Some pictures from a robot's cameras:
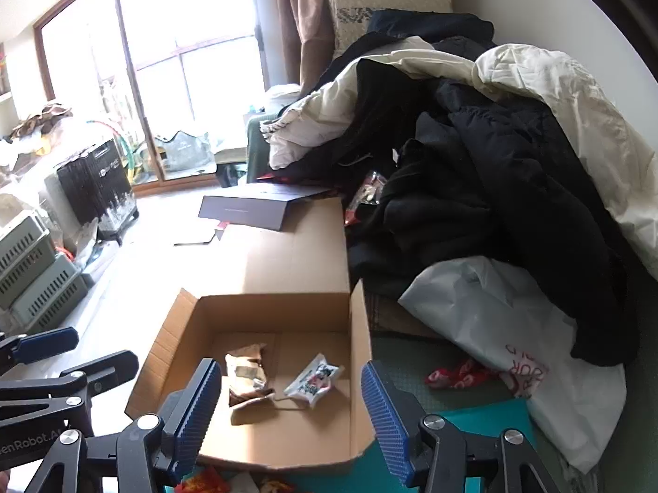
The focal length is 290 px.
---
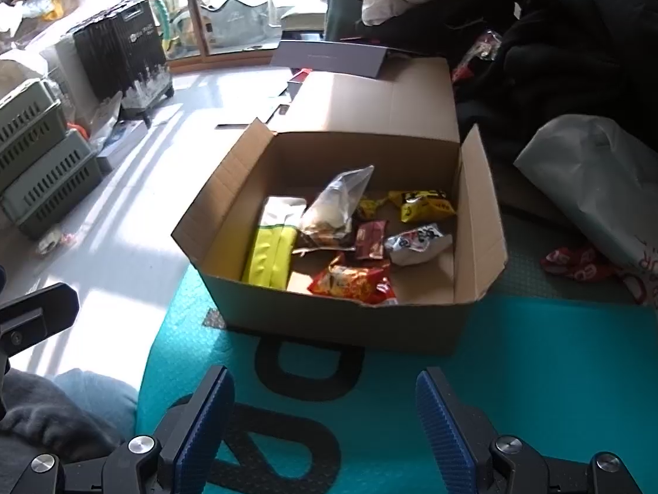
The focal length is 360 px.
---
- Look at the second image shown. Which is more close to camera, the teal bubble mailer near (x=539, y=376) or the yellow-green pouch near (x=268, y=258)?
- the teal bubble mailer
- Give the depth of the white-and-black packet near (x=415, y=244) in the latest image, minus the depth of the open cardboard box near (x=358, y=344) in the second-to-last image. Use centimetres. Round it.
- 5 centimetres
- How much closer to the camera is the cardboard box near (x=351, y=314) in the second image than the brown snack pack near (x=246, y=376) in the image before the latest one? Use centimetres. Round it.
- 11 centimetres
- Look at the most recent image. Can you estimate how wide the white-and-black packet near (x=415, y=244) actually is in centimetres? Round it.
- 4 centimetres
